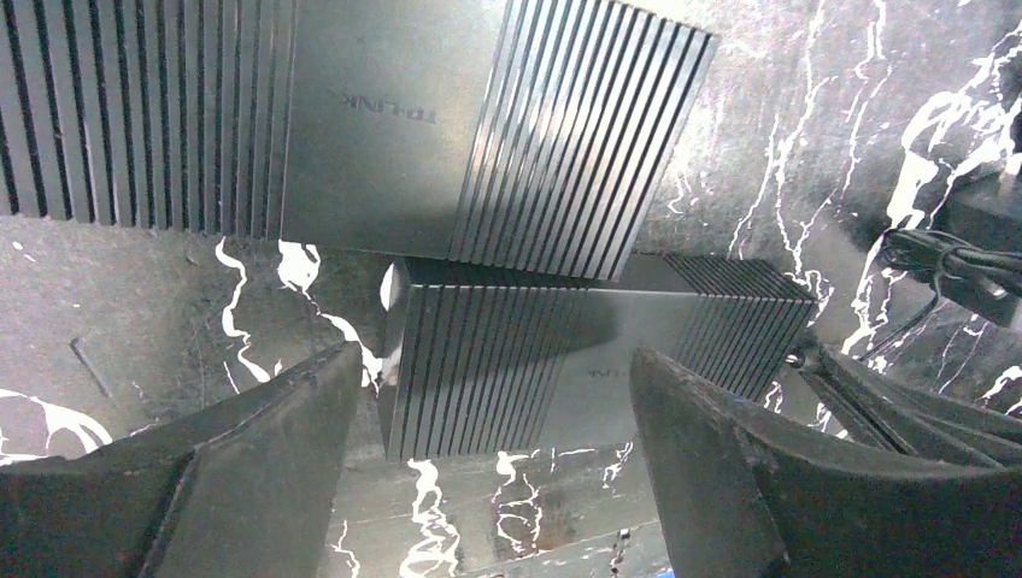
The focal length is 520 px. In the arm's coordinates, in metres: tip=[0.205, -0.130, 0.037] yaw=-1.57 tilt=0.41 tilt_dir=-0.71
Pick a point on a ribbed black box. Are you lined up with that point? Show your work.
Ribbed black box: at (512, 343)
Spot straight below the gripper: (493, 355)
Error right in the picture ≈ 0.005 m
Error up in the picture ≈ 0.004 m
Picture right, in the arm's axes = (cos(yaw), sin(yaw)) = (cos(-1.57), sin(-1.57)) = (0.001, -1.000)
Picture up, in the arm's axes = (-sin(yaw), cos(yaw)) = (1.000, 0.001)
Move = error right × picture right + error up × picture up = 0.005 × (0.001, -1.000) + 0.004 × (1.000, 0.001) = (0.004, -0.005) m
Target = tip + move = (0.205, -0.130) + (0.004, -0.005) = (0.209, -0.135) m
Distance to move = √(0.004² + (-0.005)²) = 0.006 m
Lined up (within 0.02 m)? 0.006 < 0.02, so yes
